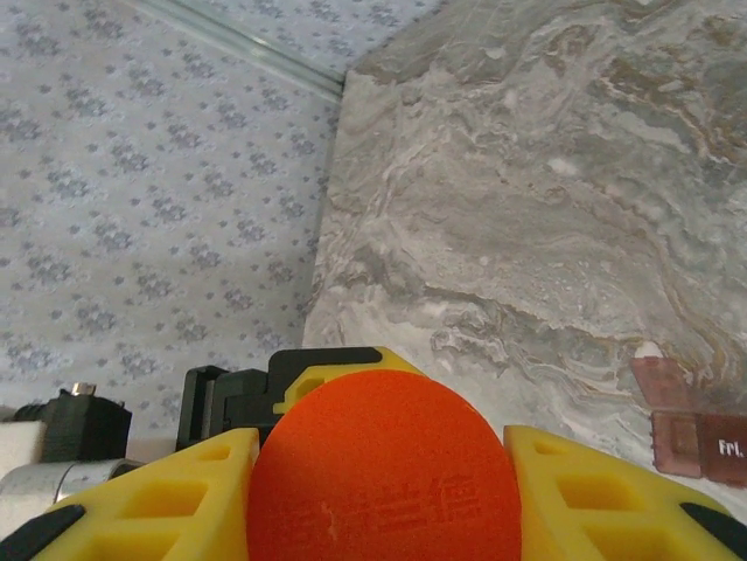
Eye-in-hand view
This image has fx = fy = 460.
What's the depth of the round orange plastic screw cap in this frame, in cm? About 8.1 centimetres
